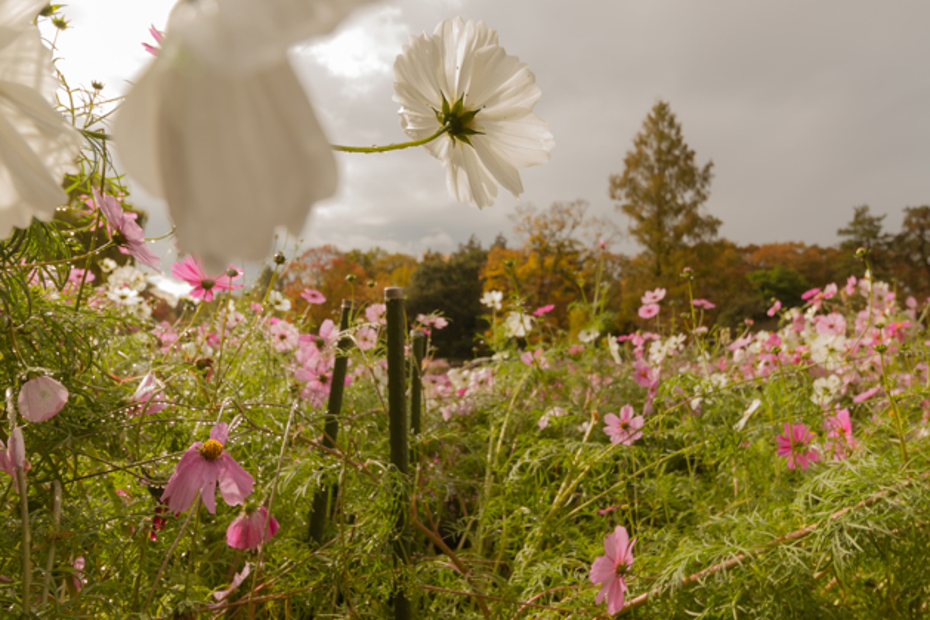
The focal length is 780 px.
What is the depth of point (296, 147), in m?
0.134
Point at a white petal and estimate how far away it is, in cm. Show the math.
Position in the image: (238, 159)
Edges: (229, 70), (249, 259)
Size in pixels = √((249 - 229)² + (259 - 70)²) = 190 px
Actual size ≈ 3.2 cm
Depth = focal length · actual size / size in pixels = 780 · 3.2 / 190 = 13.1 cm
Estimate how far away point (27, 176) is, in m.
0.163
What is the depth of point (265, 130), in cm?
13.6
